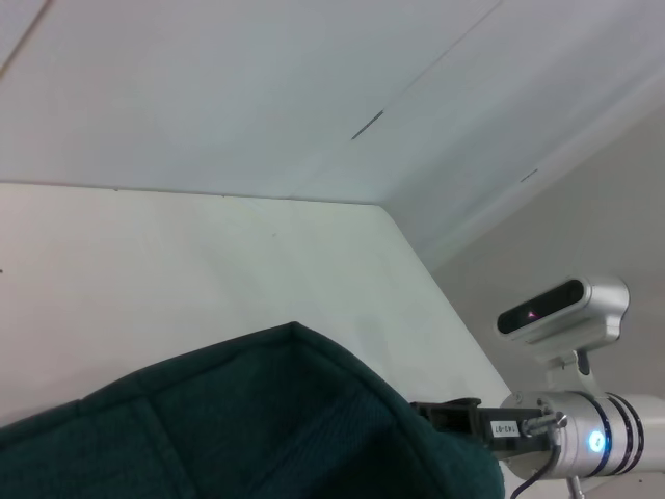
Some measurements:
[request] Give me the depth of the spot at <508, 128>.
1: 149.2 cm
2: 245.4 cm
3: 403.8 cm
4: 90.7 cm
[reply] 4
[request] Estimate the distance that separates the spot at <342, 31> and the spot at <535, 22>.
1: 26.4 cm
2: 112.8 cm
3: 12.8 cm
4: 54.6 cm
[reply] 1
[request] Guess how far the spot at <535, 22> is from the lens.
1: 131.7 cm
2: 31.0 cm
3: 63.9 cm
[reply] 3
